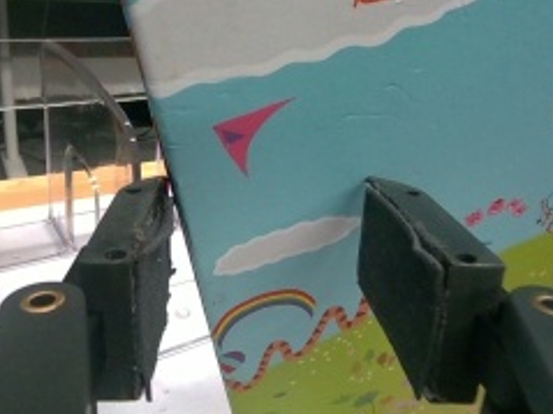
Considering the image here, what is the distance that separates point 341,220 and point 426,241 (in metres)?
0.040

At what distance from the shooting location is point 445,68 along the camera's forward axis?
0.102 meters

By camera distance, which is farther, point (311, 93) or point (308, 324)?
point (308, 324)

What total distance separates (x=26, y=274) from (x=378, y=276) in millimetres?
294

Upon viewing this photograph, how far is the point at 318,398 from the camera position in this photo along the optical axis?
0.167 meters

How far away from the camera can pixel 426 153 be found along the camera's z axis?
0.118m

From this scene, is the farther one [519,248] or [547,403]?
[519,248]

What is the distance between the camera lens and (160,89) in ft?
0.275

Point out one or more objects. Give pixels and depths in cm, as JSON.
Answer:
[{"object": "book", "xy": [424, 86], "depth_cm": 10.3}]

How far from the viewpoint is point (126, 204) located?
9.0 centimetres

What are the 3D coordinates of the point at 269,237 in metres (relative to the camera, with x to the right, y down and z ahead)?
(-0.002, 0.007, 0.113)

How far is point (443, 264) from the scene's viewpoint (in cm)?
7.7

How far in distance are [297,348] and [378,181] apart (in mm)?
63

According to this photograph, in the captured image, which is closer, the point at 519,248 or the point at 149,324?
the point at 149,324

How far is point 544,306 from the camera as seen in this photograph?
0.245 ft

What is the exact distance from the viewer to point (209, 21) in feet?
0.264

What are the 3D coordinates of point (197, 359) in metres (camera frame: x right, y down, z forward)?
(-0.053, 0.101, 0.331)

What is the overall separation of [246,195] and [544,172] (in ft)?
0.322
